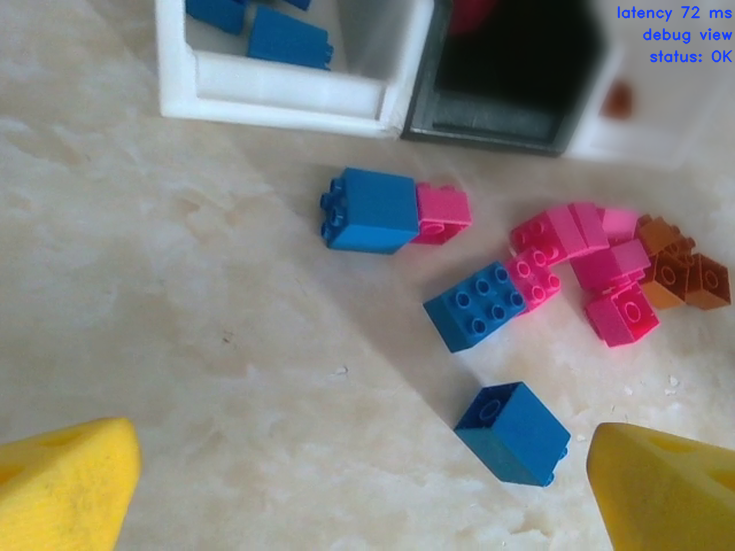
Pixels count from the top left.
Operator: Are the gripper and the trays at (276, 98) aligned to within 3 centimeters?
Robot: No.
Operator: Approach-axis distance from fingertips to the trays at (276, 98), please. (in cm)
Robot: Moving straight along its axis, the tool tip reaches the level of the trays at (276, 98) after 16.0 centimeters.
